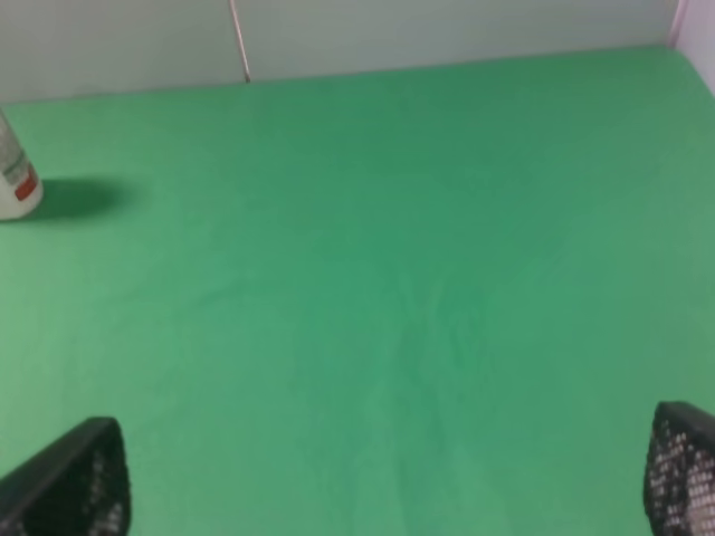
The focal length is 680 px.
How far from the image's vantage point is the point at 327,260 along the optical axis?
1.598 ft

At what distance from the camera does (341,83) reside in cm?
63.6

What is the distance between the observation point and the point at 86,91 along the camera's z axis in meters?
0.63

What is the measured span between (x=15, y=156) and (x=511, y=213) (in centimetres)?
36.7

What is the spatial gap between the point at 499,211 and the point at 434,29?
0.21 meters

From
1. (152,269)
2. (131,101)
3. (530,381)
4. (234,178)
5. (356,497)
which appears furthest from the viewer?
(131,101)

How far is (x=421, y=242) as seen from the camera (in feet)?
1.63

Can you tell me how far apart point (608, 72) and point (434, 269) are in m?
0.30

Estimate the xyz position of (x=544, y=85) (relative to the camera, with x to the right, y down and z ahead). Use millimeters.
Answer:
(168, -168, 622)

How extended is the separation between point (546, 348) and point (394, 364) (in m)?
0.10

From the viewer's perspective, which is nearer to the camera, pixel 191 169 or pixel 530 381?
pixel 530 381

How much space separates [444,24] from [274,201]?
239 mm

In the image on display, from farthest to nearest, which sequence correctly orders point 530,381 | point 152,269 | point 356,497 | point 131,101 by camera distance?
point 131,101
point 152,269
point 530,381
point 356,497

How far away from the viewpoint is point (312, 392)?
414 mm

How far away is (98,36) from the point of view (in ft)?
1.95

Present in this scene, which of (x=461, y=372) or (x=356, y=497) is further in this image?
(x=461, y=372)

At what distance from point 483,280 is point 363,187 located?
130 millimetres

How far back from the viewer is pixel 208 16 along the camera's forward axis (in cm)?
59.2

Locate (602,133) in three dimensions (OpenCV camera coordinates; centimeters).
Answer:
(20.3, -11.5, 57.4)

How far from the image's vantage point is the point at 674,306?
0.45m

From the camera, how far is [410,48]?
0.64 m

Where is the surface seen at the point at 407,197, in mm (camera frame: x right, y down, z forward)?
(37, -57, 529)

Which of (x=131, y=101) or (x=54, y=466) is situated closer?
(x=54, y=466)
